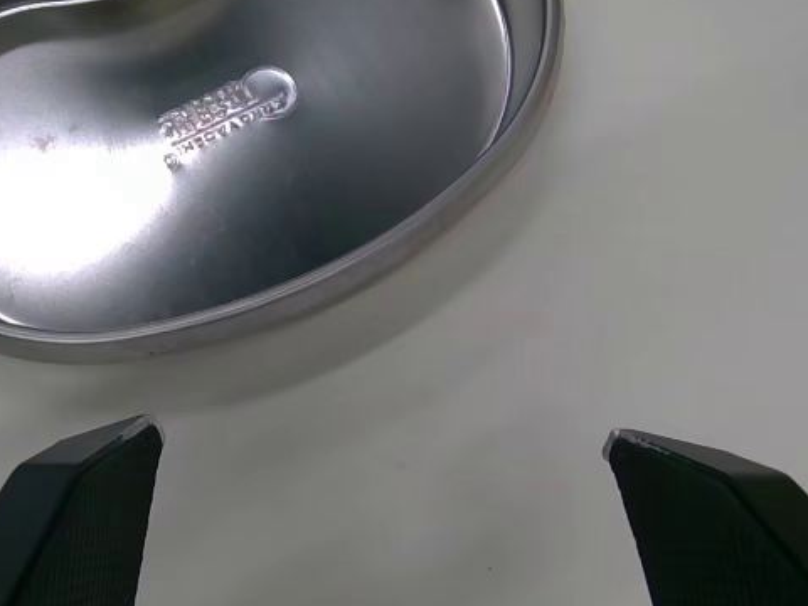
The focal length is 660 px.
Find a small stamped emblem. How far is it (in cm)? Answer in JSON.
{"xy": [265, 96], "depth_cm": 16.9}
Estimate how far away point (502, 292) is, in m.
0.160
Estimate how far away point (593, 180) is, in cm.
16.8
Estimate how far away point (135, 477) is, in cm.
8.9
